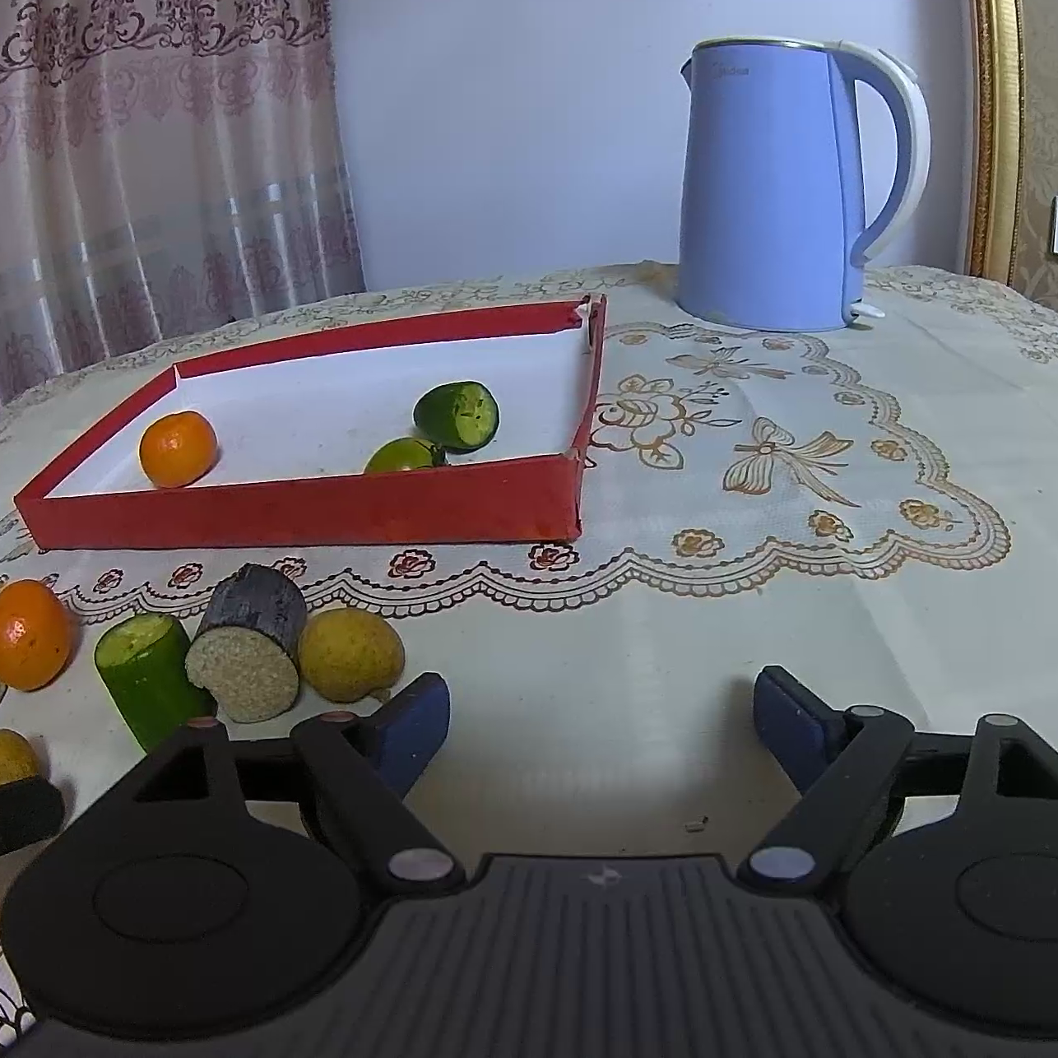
**If someone at the camera is told to take the rightmost of the two, which do they pick, the blue kettle or the green fruit at pixel (459, 413)?**
The blue kettle

**If the picture were reflected across its vertical centre line, is the green fruit at pixel (459, 413) then to the right or left of the blue kettle?**
Right

**Gust hitting the red box at pixel (303, 402) on its centre-facing side: would it move left or right in the photo?**
Left

**Which is safer from a crop that removes the bottom part of the photo, the yellowish fruit at pixel (350, 655) or the blue kettle?**
The blue kettle

**When rendering a z-buffer whose values increase with distance from the camera, which has the smaller value, the yellowish fruit at pixel (350, 655) or the green fruit at pixel (459, 413)?**
The yellowish fruit

**To spot the yellowish fruit at pixel (350, 655) near the end of an edge-to-edge sweep of the photo, should the sweep begin at the right or left edge?**
Right

